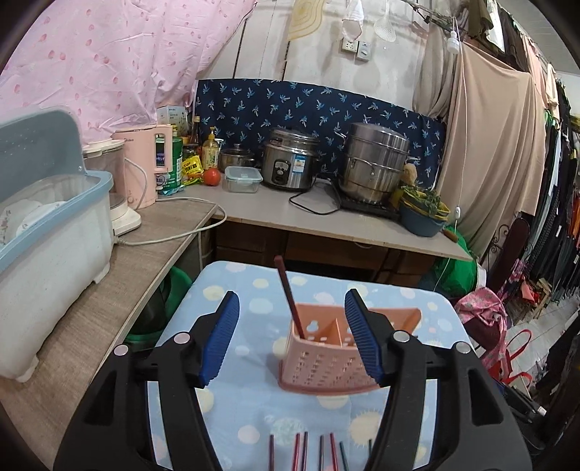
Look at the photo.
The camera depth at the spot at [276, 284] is 50.0 cm.
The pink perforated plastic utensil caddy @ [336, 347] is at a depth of 21.3 cm.
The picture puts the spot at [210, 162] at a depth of 97.0 cm.
